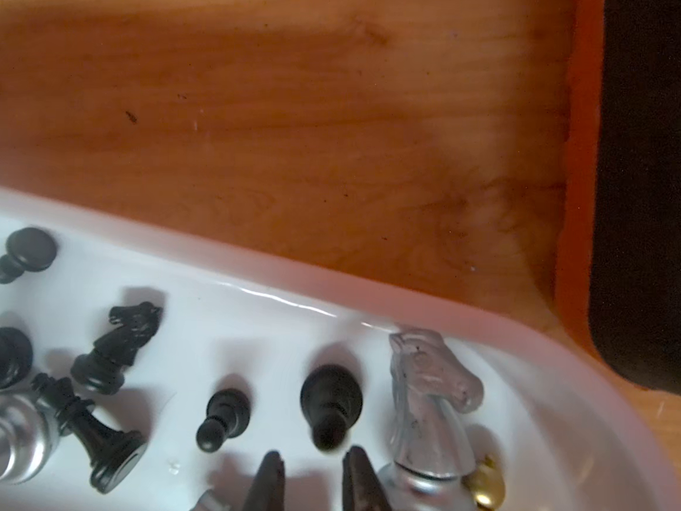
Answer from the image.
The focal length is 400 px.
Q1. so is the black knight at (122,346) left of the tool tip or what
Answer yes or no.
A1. yes

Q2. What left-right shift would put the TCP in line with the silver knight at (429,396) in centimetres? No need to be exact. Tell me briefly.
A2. About 3 cm right.

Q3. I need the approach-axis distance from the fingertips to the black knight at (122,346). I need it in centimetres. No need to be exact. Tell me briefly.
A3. About 5 cm, forward only.

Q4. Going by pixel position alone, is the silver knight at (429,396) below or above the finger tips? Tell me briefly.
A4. The silver knight at (429,396) appears above the finger tips in the image.

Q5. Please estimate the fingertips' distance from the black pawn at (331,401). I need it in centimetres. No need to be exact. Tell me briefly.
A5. Estimated at 3 cm.

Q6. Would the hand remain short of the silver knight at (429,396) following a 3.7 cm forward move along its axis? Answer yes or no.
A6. no

